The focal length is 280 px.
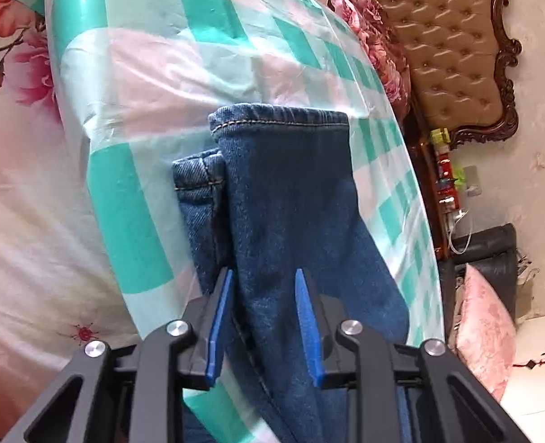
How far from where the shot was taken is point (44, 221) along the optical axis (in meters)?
0.158

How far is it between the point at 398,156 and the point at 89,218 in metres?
0.503

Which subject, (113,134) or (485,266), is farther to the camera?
(485,266)

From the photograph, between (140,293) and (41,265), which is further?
(41,265)

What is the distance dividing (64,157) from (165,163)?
0.141m

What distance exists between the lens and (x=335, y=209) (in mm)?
199

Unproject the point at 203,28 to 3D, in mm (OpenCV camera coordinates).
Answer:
(-42, -117, 136)

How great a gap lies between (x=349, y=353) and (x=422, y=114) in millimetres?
1518

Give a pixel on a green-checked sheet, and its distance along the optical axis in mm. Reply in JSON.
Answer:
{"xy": [159, 60], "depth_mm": 109}

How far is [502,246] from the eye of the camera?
1.111m

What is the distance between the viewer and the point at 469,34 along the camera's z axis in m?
0.896

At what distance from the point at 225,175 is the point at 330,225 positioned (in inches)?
3.81

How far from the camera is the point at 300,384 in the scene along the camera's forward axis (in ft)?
0.459

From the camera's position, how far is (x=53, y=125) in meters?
0.165

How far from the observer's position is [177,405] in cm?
5.2

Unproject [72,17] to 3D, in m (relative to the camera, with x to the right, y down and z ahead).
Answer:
(-0.094, -0.095, 0.077)

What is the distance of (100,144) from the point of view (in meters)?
0.088

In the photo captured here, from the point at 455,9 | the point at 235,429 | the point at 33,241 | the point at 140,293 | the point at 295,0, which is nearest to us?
the point at 140,293
